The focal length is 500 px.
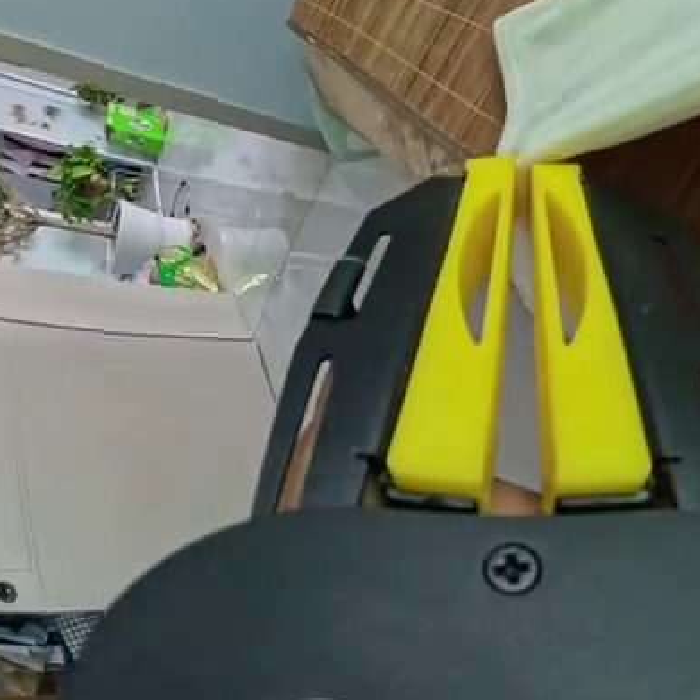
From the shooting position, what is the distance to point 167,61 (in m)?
1.14

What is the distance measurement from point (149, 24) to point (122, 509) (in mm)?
1242

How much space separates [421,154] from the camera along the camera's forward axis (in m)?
0.44

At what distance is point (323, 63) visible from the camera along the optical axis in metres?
0.61

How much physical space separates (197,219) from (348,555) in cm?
307.6

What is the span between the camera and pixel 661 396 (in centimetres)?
6.7

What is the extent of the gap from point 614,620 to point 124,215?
2709 mm

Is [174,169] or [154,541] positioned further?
[174,169]

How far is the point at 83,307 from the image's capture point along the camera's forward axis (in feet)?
6.06

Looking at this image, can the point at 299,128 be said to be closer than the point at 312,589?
No

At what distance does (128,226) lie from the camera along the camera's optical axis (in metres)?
2.42

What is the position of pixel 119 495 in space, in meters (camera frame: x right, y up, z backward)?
(-0.660, -0.436, -1.422)

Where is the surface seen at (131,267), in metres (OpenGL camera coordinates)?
(-1.128, 0.344, -2.549)

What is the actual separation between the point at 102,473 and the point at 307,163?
1.25 metres

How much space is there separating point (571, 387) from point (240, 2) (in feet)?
4.44

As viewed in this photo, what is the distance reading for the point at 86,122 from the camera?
3.62 metres

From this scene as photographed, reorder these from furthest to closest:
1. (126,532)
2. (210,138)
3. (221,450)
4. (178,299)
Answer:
1. (210,138)
2. (178,299)
3. (221,450)
4. (126,532)

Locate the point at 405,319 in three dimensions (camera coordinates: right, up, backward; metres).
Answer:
(0.009, 0.005, -0.086)

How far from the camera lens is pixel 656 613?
0.05 m

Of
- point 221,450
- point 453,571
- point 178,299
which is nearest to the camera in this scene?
point 453,571

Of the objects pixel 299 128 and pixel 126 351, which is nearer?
pixel 299 128

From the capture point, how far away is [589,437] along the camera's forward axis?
0.222ft

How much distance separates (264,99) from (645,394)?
4.747ft
